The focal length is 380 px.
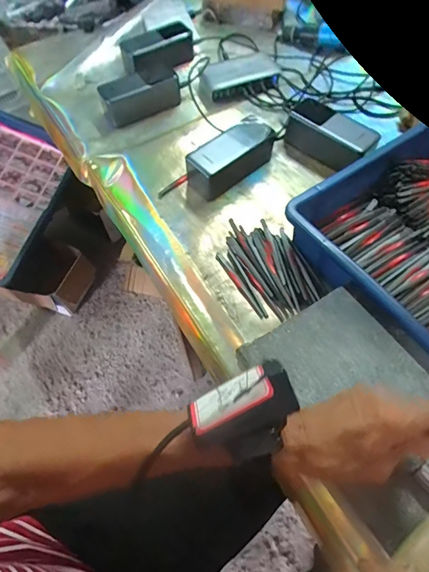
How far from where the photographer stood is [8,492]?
23.9 cm

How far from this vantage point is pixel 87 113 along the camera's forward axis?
618 mm

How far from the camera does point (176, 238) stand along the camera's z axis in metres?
0.500

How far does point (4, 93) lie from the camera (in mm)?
1249

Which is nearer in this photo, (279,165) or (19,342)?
(279,165)

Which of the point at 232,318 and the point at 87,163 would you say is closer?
the point at 232,318

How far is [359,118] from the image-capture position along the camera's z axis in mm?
601

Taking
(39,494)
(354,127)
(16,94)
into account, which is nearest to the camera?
(39,494)

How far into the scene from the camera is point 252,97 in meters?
0.622

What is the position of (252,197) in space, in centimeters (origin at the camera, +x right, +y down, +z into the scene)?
(5.4, -12.4, 52.8)

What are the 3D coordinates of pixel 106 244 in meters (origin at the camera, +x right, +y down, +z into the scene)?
(-0.310, -0.118, 1.074)

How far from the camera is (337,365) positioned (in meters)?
0.360

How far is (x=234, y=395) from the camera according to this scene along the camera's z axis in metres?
0.236

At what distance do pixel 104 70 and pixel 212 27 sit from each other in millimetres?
273

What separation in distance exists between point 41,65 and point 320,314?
27.02 inches

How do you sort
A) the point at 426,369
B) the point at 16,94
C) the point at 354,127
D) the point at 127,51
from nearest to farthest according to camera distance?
the point at 426,369
the point at 354,127
the point at 127,51
the point at 16,94

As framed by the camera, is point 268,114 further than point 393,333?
Yes

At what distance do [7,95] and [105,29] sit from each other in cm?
73.5

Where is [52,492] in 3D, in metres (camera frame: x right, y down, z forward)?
(-0.108, 0.138, 0.251)

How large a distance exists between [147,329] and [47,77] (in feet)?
1.983

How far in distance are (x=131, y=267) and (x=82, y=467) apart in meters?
0.701

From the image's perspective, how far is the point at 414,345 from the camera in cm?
36.9
